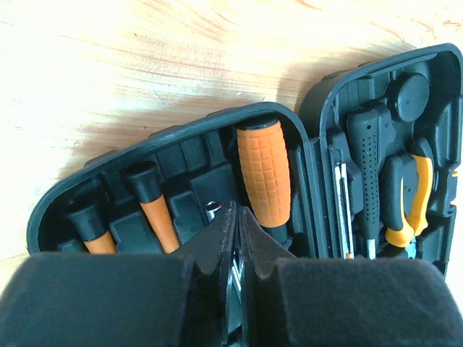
### How long is the fat orange handle @ (261, 141) in reality?
(a) 1 centimetre
(b) 6 centimetres
(c) 3 centimetres
(b) 6 centimetres

### What's the camera's distance to the large orange-handled screwdriver @ (82, 215)?
(a) 20 centimetres
(b) 12 centimetres
(c) 57 centimetres
(d) 34 centimetres
(b) 12 centimetres

### Measured side to side, is the fat orange handle @ (261, 141) larger than 5 centimetres?
(a) Yes
(b) No
(b) No

